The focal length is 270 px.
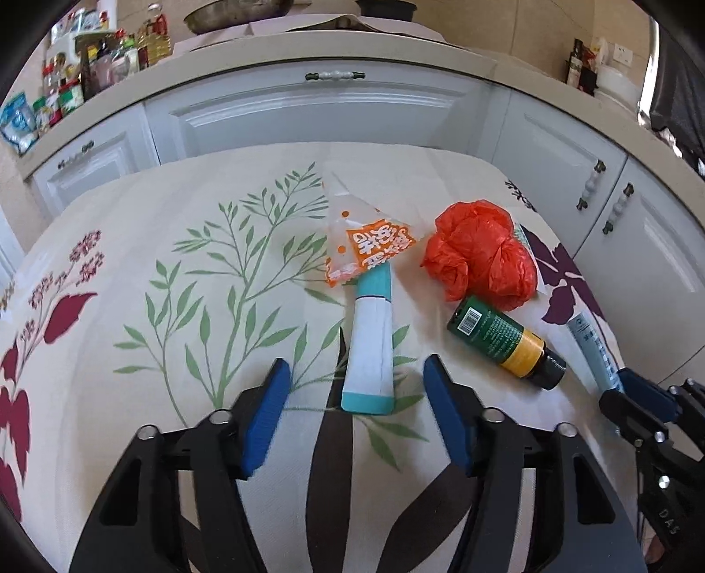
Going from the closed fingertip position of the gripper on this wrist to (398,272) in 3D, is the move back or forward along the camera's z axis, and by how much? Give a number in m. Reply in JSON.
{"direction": "forward", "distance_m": 0.037}

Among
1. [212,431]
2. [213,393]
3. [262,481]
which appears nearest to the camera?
[212,431]

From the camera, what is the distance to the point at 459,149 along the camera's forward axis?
0.633 metres

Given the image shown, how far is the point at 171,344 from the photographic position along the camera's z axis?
12.6 centimetres

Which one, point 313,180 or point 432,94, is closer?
point 313,180

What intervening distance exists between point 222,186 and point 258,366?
207 mm

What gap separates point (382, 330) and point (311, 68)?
53.0 cm

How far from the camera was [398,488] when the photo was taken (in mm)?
92

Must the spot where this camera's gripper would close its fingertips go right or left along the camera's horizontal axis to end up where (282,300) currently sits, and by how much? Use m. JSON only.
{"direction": "left", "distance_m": 0.042}

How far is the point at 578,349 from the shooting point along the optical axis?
13.3cm

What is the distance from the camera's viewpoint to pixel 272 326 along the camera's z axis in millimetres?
139

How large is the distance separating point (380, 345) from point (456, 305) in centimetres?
5.7

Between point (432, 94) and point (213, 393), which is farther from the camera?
point (432, 94)

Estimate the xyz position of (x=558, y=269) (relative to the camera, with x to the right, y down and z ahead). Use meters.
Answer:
(0.169, -0.022, 0.180)

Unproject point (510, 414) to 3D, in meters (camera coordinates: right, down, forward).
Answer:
(0.078, 0.060, 0.111)

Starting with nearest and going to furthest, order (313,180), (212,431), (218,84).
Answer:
(212,431) < (313,180) < (218,84)

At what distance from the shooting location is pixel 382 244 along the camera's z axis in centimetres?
15.1

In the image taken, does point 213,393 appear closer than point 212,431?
No

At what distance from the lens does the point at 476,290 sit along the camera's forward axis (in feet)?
0.437

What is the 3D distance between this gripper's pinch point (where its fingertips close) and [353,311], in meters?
0.032

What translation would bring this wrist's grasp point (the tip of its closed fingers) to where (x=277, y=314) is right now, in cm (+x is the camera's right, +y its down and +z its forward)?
(-4.3, -2.5, 1.4)

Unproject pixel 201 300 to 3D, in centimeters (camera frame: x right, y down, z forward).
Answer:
(-9.6, 0.3, 14.7)

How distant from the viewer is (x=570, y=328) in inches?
4.71

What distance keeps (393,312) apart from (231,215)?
157 millimetres

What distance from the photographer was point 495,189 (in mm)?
260

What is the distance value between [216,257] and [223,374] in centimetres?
9.0

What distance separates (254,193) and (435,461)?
0.814ft
